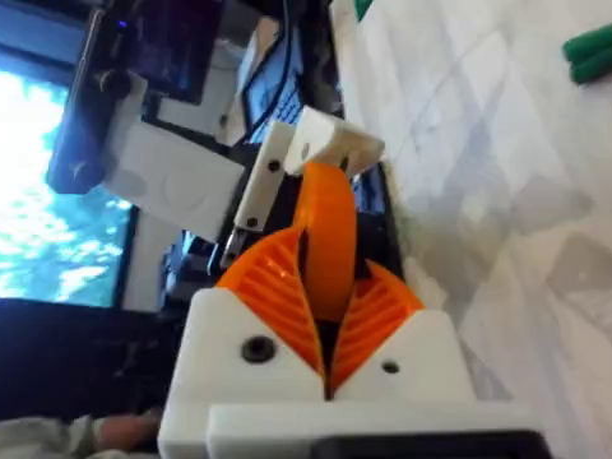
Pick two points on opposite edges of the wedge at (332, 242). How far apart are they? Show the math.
True size ≈ 2.2 cm
Opposite edges: (300, 242), (356, 242)
Apparent size = 356 − 300 = 56 px
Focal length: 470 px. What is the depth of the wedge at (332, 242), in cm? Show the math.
Depth = focal length × true size ÷ apparent size = 470 × 2.2 ÷ 56 = 18.5 cm
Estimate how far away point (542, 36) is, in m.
0.347
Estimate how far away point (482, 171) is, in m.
0.382
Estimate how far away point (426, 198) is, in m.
0.451
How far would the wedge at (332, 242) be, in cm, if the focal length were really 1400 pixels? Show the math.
Depth = focal length × true size ÷ apparent size = 1400 × 2.2 ÷ 56 = 55.0 cm
